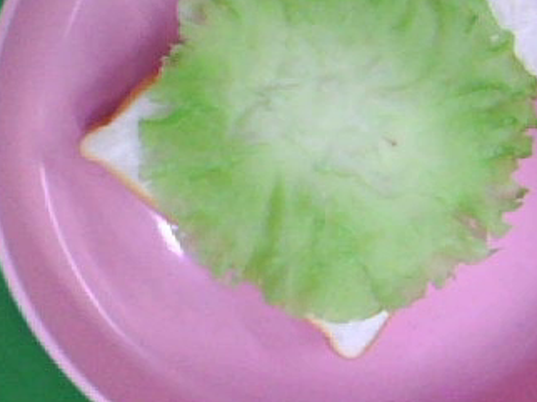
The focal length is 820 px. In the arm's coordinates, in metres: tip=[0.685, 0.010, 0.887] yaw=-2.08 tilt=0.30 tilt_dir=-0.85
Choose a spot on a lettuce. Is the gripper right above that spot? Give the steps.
Lettuce: pixel (337, 124)
Spot straight below the gripper: (257, 169)
Error right in the image ≈ 0.024 m
Error up in the image ≈ 0.013 m
Image right, in the arm's axes = (cos(yaw), sin(yaw)) = (cos(-2.08), sin(-2.08)) = (-0.487, -0.873)
Image up, in the arm's axes = (-sin(yaw), cos(yaw)) = (0.873, -0.487)
Move = error right * image right + error up * image up = 0.024 * (-0.487, -0.873) + 0.013 * (0.873, -0.487) = (0.000, -0.027) m
Goal = tip + move = (0.685, 0.010) + (0.000, -0.027) = (0.685, -0.017) m
Distance to move = sqrt(0.000^2 + (-0.027)^2) = 0.027 m
Lined up (within 0.02 m)? 0.027 >= 0.02, so no
